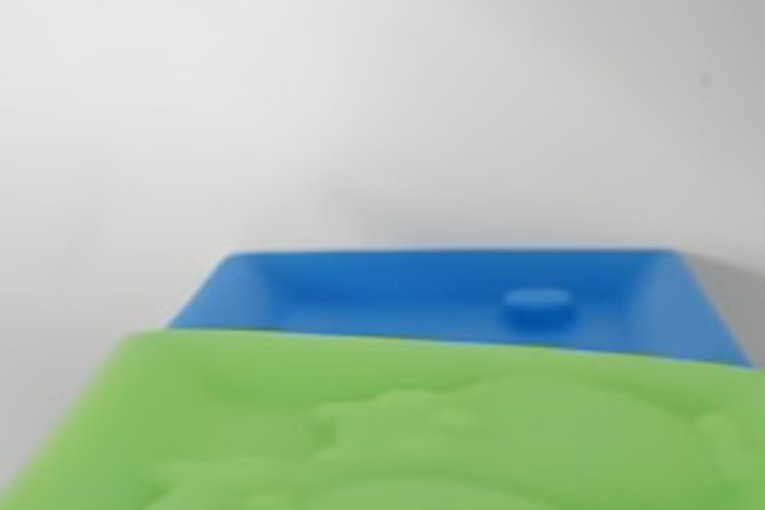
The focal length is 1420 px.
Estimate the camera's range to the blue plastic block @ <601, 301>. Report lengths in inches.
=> 6.2
